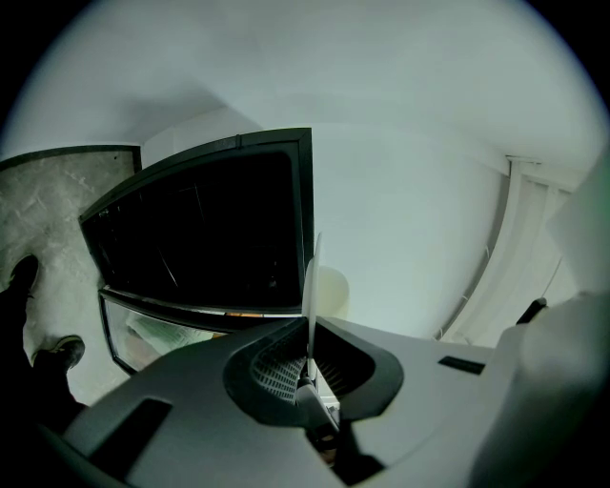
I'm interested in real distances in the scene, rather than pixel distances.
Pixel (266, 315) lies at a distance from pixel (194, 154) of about 0.35 m.
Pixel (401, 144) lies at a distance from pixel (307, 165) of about 0.68 m.
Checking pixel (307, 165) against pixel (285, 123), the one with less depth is pixel (307, 165).
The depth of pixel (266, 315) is 0.31 m.
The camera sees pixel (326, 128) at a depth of 0.51 m.
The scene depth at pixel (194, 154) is 0.17 m.
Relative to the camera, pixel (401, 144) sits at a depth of 0.54 m.
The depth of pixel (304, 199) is 0.22 m.
